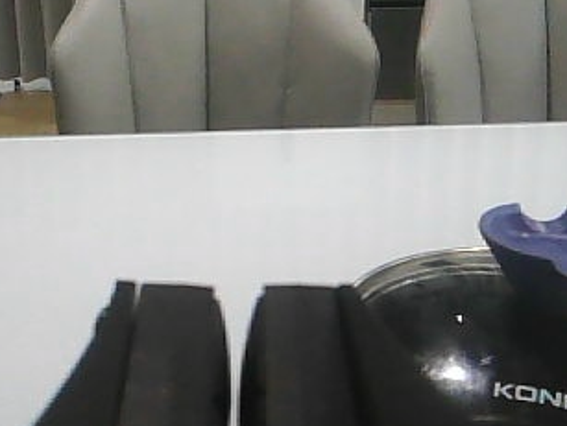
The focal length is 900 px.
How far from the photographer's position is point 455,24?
1346 millimetres

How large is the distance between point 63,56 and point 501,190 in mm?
727

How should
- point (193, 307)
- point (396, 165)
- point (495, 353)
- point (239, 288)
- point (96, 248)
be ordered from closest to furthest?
point (193, 307) → point (495, 353) → point (239, 288) → point (96, 248) → point (396, 165)

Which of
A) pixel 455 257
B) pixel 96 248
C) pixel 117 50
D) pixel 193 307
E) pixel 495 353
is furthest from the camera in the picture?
pixel 117 50

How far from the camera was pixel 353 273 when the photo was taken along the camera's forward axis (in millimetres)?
635

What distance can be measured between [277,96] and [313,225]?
2.324 feet

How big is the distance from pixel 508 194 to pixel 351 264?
0.202 meters

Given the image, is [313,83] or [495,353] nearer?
[495,353]

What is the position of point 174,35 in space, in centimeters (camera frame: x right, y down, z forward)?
(-16.9, -27.5, 138.3)

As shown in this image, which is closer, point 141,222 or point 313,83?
point 141,222

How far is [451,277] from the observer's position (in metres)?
0.419

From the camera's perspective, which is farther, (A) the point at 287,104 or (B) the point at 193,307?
(A) the point at 287,104

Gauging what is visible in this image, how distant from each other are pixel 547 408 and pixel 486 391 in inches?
0.81

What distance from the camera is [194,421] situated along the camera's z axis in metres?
0.086

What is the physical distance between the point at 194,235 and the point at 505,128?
41.1 centimetres

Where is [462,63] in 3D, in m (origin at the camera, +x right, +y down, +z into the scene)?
(0.268, -0.224, 1.357)

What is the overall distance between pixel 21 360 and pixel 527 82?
1088mm

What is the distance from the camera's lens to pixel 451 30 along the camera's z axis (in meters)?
1.339

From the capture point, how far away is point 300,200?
765 mm

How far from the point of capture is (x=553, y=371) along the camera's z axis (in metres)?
0.331

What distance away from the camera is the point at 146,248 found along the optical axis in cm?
67.2

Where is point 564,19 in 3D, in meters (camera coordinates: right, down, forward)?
(0.437, -0.303, 1.420)

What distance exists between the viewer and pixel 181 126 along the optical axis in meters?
1.417
